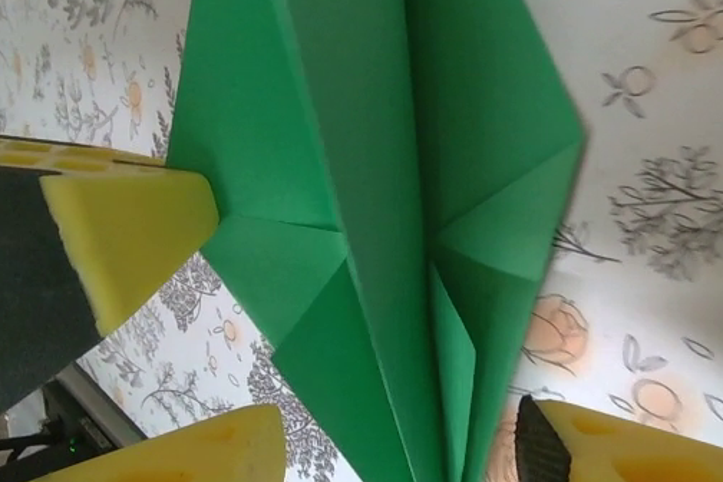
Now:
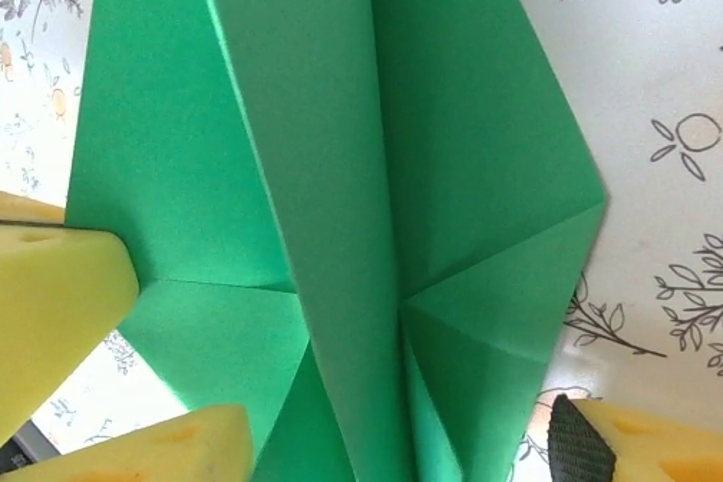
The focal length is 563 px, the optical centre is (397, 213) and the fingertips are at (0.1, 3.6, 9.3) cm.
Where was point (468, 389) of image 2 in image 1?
[481, 305]
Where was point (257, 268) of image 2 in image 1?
[309, 210]
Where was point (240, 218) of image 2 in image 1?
[297, 168]
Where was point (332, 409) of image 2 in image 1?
[368, 332]
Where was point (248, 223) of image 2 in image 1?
[303, 172]
